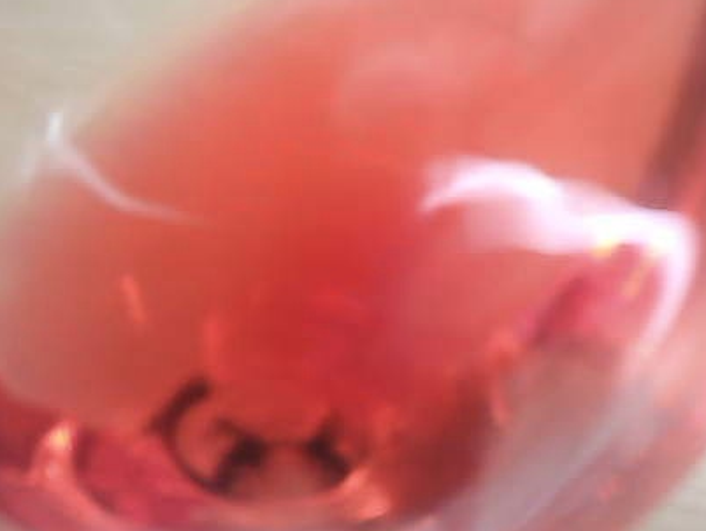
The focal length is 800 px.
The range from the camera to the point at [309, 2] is 377 mm.
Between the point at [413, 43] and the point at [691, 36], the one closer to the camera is the point at [691, 36].
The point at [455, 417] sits 229 mm from the camera.
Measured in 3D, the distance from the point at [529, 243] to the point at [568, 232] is 13 mm.
